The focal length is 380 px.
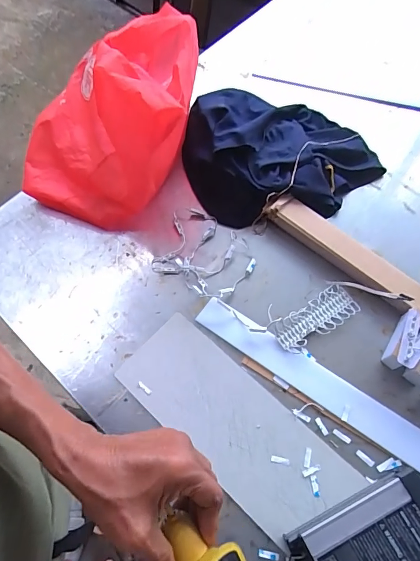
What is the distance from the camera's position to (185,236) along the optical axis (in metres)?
0.664

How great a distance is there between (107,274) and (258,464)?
0.380m

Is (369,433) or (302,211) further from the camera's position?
(302,211)

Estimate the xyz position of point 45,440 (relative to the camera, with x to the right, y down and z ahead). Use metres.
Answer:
(-0.126, 0.124, 0.278)

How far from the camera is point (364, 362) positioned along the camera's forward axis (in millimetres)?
553

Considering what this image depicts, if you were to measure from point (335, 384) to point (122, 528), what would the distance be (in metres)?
0.374

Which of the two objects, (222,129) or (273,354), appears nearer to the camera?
(273,354)

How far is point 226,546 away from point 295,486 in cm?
22.7

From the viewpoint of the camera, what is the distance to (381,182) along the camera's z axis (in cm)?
69.4

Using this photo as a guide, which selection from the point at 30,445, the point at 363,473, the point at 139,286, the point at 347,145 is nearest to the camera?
the point at 30,445

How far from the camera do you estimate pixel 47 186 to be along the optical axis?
667mm

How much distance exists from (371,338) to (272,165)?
327mm

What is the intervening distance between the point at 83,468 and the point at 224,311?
13.68 inches

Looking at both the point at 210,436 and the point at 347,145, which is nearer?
the point at 210,436

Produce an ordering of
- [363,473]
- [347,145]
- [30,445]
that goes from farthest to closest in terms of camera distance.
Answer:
1. [347,145]
2. [363,473]
3. [30,445]

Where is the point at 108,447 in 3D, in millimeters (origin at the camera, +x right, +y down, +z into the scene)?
(-80, 133, 287)

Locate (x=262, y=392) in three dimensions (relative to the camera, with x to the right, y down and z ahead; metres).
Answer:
(0.076, 0.164, 0.534)

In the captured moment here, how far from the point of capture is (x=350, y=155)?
705mm

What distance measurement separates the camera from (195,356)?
56.0cm

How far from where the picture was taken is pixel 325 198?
24.77 inches

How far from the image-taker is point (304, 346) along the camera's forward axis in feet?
1.824

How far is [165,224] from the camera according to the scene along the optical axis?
67.1 centimetres

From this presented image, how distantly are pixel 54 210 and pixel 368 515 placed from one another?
66.4 cm
